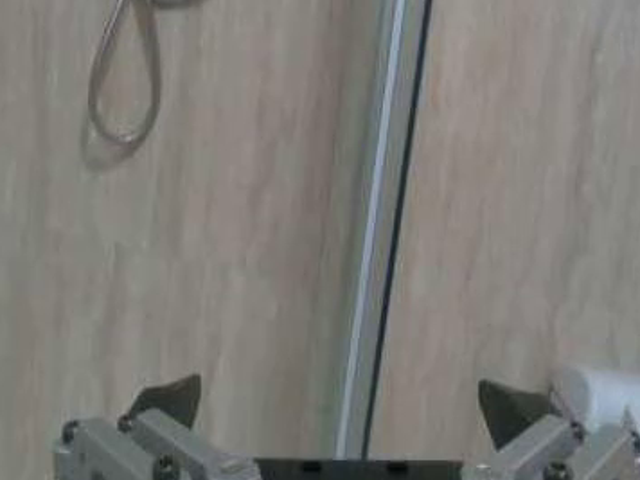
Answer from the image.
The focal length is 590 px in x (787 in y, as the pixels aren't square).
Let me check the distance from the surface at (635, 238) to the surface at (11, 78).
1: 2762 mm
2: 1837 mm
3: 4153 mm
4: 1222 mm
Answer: 4: 1222 mm
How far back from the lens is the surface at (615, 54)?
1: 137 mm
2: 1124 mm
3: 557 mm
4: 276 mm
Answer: 2: 1124 mm
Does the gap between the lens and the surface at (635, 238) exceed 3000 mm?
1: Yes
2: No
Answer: 2: No
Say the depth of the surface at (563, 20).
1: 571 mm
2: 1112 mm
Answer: 2: 1112 mm
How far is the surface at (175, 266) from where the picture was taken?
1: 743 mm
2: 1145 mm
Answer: 2: 1145 mm
